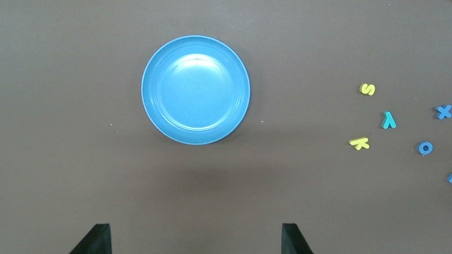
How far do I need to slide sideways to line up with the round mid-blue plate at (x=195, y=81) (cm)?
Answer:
Left: 2.7 centimeters.
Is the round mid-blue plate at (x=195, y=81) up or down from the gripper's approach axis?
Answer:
Up.
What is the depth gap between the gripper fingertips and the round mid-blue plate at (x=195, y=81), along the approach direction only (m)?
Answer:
Approximately 0.385 meters.
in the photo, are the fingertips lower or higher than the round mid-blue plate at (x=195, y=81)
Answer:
Lower.
